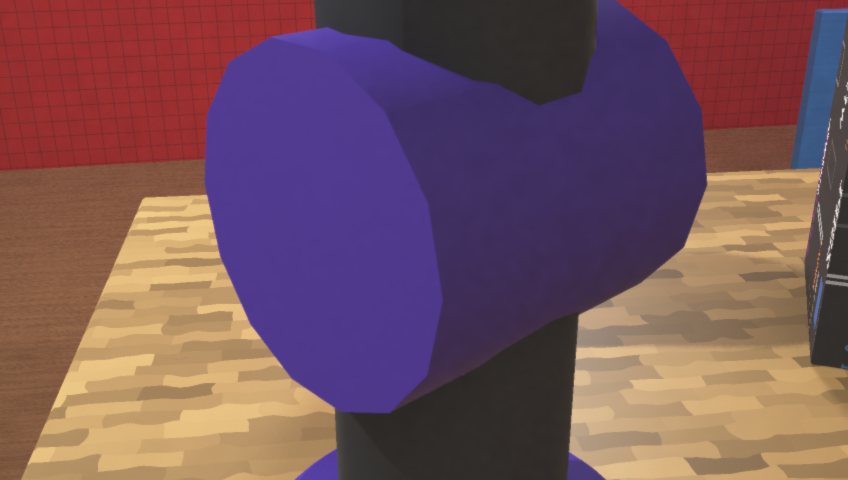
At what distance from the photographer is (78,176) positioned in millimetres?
3250

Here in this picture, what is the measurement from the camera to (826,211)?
37.7cm

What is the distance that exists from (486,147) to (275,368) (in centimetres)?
22.6

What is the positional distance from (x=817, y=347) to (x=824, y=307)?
0.017m

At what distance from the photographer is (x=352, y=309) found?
167 mm

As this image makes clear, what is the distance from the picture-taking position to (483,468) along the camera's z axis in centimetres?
19.1

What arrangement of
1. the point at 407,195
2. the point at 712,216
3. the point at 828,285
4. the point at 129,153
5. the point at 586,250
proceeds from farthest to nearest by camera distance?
the point at 129,153 → the point at 712,216 → the point at 828,285 → the point at 586,250 → the point at 407,195

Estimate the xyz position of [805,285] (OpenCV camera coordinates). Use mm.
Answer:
(172, 21, 425)

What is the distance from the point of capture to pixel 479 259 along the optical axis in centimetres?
15.2

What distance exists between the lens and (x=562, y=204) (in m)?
0.164

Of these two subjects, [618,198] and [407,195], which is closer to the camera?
[407,195]

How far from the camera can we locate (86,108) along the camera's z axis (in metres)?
3.270

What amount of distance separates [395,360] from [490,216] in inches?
1.19

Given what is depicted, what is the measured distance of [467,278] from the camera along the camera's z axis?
5.92 inches

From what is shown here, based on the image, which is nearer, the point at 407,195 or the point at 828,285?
the point at 407,195

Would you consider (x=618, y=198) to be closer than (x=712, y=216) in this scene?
Yes

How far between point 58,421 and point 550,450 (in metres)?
0.202

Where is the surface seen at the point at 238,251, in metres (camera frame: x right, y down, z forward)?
(-0.038, 0.002, 0.192)

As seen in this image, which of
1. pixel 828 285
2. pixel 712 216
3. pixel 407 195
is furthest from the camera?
pixel 712 216

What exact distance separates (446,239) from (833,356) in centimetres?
26.4

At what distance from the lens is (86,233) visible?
109.84 inches

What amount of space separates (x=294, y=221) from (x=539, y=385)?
0.060 metres

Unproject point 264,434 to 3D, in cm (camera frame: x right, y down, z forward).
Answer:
(-5.4, 6.6, 32.1)
